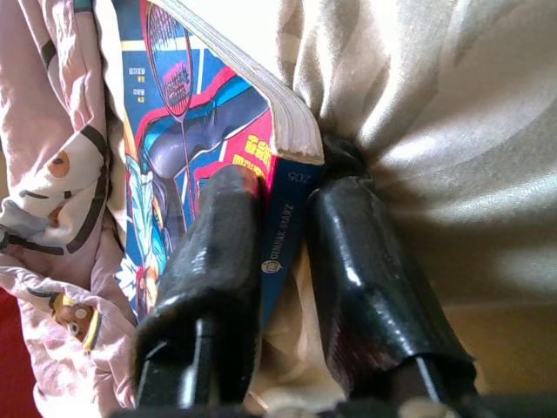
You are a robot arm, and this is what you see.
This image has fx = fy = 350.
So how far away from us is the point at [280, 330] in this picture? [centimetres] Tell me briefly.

Depth: 11.3 centimetres.

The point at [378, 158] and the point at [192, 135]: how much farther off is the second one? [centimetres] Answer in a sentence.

It's 6.5 centimetres deeper.

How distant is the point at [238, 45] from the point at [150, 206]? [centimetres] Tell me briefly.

Around 11.5 centimetres, point to point.

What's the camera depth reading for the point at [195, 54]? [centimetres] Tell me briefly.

Looks like 13.0 centimetres.

